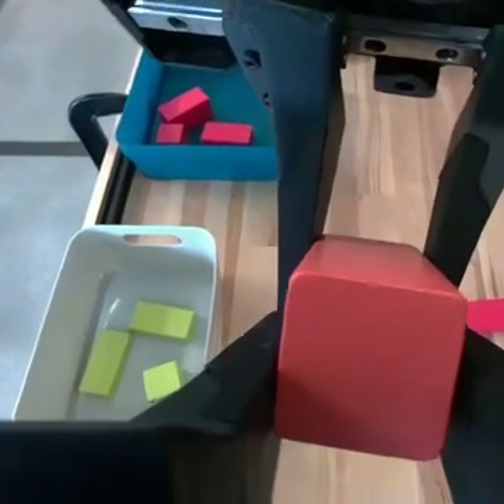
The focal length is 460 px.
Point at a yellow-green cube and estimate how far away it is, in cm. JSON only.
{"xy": [101, 377], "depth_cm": 42.1}
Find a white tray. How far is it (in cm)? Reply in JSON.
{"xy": [122, 270], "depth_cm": 48.0}
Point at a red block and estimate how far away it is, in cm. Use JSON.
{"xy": [374, 317], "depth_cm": 7.6}
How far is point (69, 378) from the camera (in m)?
0.415
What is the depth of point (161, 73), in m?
0.621
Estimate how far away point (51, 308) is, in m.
0.390
